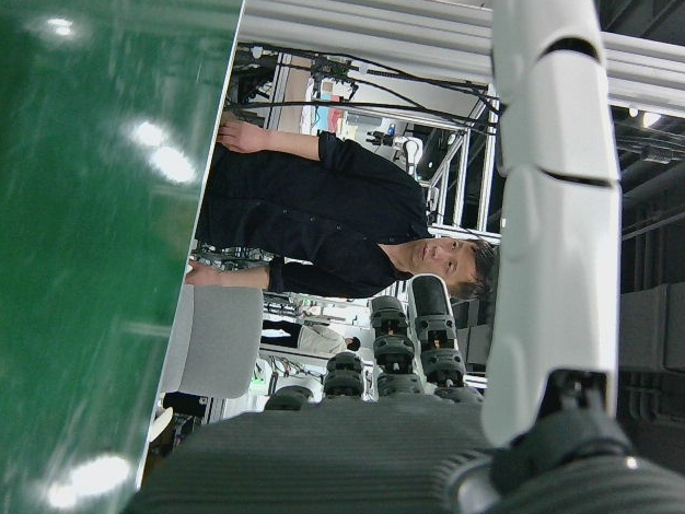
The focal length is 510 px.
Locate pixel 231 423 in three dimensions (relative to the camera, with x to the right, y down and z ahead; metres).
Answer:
(-0.020, 0.030, 0.091)

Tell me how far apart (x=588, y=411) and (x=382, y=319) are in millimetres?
171

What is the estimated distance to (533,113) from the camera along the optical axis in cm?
8.1

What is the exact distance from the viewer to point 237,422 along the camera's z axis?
91 millimetres

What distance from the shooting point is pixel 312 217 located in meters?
1.277

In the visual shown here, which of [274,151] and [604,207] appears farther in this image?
[274,151]

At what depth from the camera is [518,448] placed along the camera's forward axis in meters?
0.071

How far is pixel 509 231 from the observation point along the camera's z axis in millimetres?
80

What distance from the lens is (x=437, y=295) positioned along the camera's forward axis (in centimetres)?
24.4

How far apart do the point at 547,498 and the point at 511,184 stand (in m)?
0.046

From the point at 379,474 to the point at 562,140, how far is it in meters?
0.058

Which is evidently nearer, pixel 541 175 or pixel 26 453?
pixel 541 175

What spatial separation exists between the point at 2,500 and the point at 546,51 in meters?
0.211

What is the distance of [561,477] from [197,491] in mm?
51

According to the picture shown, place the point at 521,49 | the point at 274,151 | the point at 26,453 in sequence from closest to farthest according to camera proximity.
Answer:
the point at 521,49 < the point at 26,453 < the point at 274,151

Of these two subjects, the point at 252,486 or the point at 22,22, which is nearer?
the point at 252,486

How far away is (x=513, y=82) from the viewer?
8.6cm

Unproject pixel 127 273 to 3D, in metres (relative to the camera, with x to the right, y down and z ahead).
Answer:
(-0.103, 0.008, 0.243)

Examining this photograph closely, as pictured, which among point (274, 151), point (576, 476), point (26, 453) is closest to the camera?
point (576, 476)

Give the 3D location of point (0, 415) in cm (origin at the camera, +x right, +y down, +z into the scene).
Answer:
(-11.2, 5.2, 16.6)

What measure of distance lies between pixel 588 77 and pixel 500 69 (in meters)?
0.015

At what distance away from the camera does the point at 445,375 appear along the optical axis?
209 millimetres

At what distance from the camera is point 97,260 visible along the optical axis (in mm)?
212
